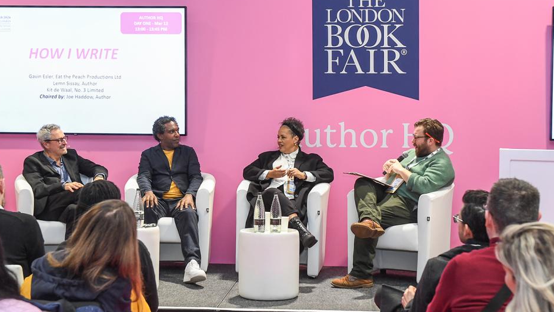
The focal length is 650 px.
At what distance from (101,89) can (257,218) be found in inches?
86.0

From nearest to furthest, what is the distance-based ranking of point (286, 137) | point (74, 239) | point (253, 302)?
1. point (74, 239)
2. point (253, 302)
3. point (286, 137)

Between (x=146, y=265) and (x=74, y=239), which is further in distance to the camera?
(x=146, y=265)

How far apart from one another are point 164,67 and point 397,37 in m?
2.06

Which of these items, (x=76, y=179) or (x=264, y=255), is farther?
(x=76, y=179)

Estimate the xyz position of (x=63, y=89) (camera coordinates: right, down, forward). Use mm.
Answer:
(-1897, -594, 5806)

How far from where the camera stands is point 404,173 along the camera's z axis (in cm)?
497

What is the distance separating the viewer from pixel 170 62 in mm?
5733

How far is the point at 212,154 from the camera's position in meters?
5.85

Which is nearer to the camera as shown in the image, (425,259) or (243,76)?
(425,259)

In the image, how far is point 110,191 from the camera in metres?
2.96

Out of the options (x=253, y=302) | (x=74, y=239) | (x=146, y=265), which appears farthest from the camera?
(x=253, y=302)

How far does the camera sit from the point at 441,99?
5.63 metres

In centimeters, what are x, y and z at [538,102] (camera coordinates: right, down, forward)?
(224, -46, 555)

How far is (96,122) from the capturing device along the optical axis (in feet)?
19.1

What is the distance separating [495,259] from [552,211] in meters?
2.50

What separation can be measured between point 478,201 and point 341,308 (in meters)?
1.73

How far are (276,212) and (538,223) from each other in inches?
120

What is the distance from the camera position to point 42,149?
5.92 metres

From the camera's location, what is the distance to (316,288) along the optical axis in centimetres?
478

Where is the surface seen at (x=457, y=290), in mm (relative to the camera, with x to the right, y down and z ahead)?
(619, 461, 2228)

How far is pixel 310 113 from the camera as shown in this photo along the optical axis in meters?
5.75

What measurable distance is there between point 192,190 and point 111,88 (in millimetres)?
1261
